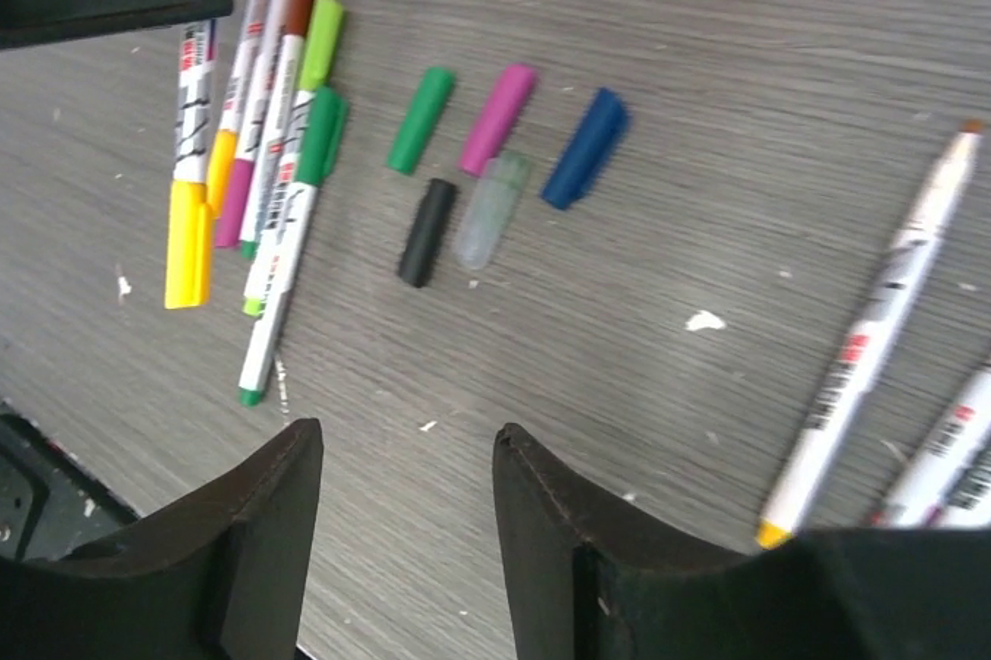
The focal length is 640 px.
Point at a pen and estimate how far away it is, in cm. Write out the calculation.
Position in the image: (330, 109)
Edges: (249, 406), (334, 92)
Size in pixels = sqrt((334 - 249)^2 + (406 - 92)^2) = 325 px
Physical size ≈ 13.8 cm
Depth = focal length * physical size / size in pixels = 640 * 13.8 / 325 = 27.2 cm
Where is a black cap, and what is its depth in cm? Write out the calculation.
Position in the image: (429, 227)
Edges: (409, 283), (446, 180)
Size in pixels = sqrt((446 - 409)^2 + (283 - 180)^2) = 109 px
Physical size ≈ 4.1 cm
Depth = focal length * physical size / size in pixels = 640 * 4.1 / 109 = 24.1 cm
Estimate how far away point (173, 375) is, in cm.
31.2
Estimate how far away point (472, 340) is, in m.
0.241
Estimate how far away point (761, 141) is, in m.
0.199
